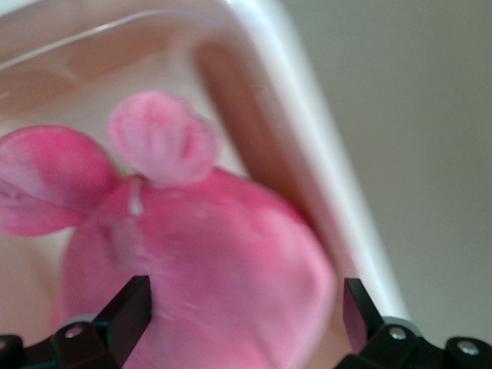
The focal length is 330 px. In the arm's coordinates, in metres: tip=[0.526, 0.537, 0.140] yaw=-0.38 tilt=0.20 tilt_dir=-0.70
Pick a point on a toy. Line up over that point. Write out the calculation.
Toy: at (234, 263)
Spot straight below the gripper: (249, 282)
Offset right in the picture ≈ -0.007 m
Offset up in the picture ≈ 0.010 m
Picture right, in the arm's axes = (cos(yaw), sin(yaw)) = (cos(-0.38), sin(-0.38)) = (0.929, -0.371)
Picture up, in the arm's axes = (-sin(yaw), cos(yaw)) = (0.371, 0.929)
Move = offset right × picture right + offset up × picture up = -0.007 × (0.929, -0.371) + 0.010 × (0.371, 0.929) = (-0.003, 0.012) m
Target = tip + move = (0.526, 0.537) + (-0.003, 0.012) = (0.523, 0.549) m
Length of the move = √((-0.003)² + 0.012²) = 0.012 m
Lined up to begin with (within 0.02 m)? 0.012 < 0.02, so yes
